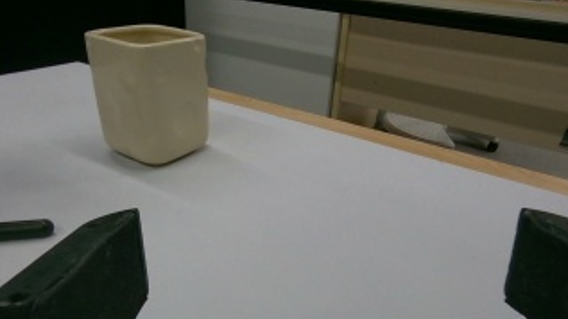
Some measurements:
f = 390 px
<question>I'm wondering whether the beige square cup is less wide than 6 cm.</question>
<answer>No.</answer>
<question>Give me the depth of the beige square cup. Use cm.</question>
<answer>29.6 cm.</answer>
